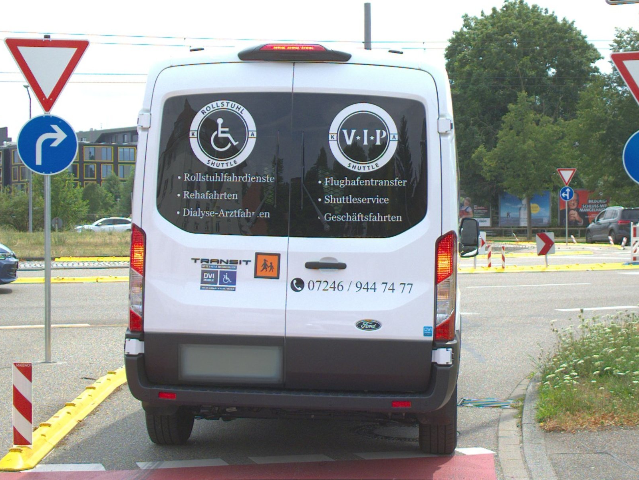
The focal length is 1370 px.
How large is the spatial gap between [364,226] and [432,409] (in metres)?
1.09

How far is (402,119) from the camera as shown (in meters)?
7.77

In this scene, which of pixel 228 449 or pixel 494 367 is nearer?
pixel 228 449

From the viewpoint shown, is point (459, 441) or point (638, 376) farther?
point (638, 376)

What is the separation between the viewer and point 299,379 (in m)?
7.67

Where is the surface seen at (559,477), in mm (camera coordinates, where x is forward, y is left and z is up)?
(8232, -1441, -1417)

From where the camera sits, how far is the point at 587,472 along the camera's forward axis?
835cm

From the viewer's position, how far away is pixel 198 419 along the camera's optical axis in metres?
8.78

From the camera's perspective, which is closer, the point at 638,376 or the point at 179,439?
the point at 179,439

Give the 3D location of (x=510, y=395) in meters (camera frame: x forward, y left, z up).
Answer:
(11.94, -1.66, -1.34)

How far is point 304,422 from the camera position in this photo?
344 inches

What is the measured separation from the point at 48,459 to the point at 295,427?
1542mm

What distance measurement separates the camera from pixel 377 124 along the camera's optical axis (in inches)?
302

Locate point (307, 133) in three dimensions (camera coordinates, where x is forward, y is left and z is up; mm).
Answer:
(7810, 69, 605)

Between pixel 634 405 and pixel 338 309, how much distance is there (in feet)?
12.3

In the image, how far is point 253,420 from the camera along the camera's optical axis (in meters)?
8.49

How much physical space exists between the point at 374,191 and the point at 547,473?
2.16 metres

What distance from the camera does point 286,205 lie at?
773 cm

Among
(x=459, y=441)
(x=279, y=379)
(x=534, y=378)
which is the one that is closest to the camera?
(x=279, y=379)

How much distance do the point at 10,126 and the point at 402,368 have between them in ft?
22.8

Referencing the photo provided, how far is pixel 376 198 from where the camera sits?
7.69 meters

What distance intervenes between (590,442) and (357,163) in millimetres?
2978

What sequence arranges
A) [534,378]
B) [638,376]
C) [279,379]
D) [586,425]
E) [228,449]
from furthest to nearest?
[534,378] → [638,376] → [586,425] → [228,449] → [279,379]
